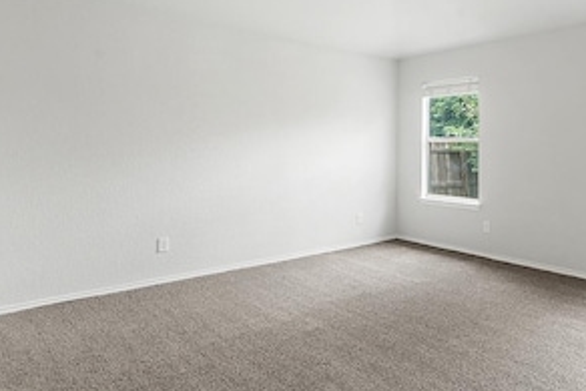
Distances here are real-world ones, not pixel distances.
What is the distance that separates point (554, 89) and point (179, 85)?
347 centimetres

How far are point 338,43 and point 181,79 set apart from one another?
1.67m

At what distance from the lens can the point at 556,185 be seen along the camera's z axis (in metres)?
4.57

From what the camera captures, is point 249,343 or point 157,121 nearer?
point 249,343

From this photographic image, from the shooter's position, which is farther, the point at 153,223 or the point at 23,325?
the point at 153,223

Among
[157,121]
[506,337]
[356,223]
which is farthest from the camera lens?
[356,223]

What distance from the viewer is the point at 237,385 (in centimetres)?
295

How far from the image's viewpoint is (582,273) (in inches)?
173

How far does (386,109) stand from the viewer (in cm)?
638

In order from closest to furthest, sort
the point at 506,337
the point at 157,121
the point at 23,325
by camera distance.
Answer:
the point at 506,337 → the point at 23,325 → the point at 157,121

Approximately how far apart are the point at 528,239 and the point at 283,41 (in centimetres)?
325

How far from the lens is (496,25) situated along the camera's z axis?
4485mm

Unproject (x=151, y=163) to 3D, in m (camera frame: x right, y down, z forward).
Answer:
(-1.15, -0.31, 4.95)

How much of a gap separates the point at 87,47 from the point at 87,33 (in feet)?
0.37

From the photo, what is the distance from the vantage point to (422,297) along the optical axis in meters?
4.16

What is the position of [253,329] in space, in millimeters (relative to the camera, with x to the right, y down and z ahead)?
(-204, 878, 3768)

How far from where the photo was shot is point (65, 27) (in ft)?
14.7

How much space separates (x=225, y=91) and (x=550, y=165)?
3.21 m

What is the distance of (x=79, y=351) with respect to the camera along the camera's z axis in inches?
142

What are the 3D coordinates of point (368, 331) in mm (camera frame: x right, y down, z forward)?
(534, 886, 3535)

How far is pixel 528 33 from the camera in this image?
4633 millimetres

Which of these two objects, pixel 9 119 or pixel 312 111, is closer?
pixel 9 119

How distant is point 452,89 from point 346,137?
1.36m
